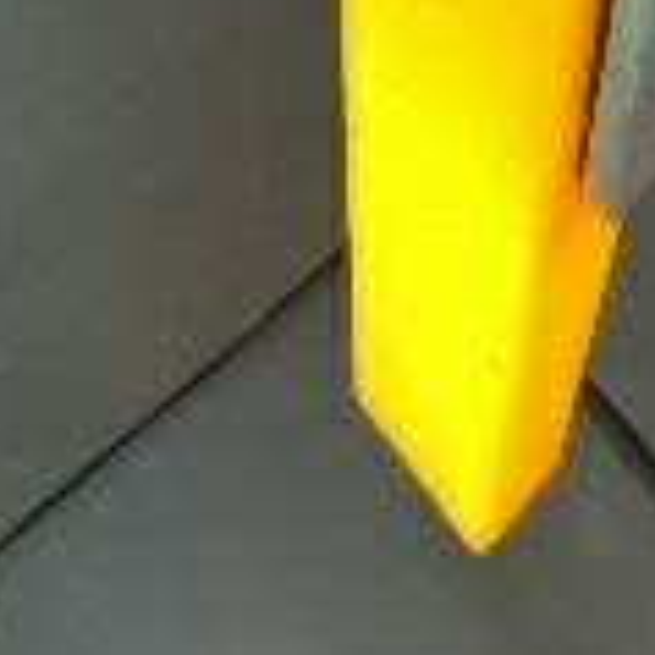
Q1. Find the distance between the spot at (222, 261) and the spot at (277, 553). Report lengths in cm. No need to be exact. Tell me briefly.
A1. Around 10 centimetres.

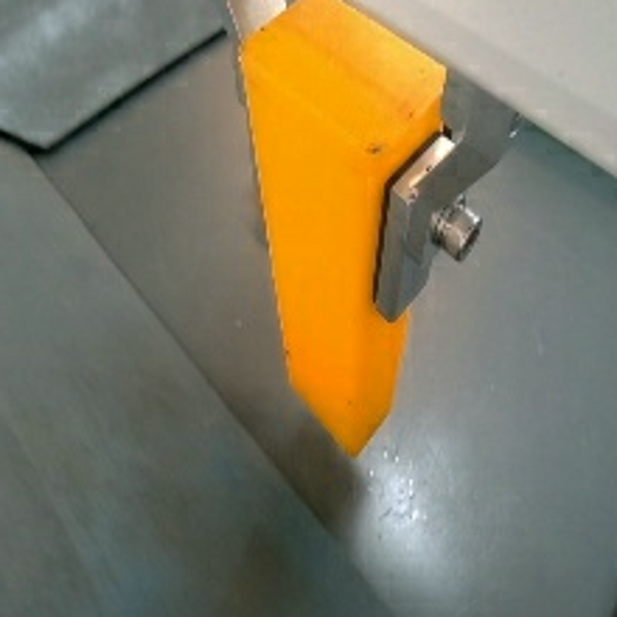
Q2. Find the distance between the spot at (169, 514) and the spot at (405, 155). Report lengths in cm. No need to be exact. Tell me briefly.
A2. Around 16 centimetres.

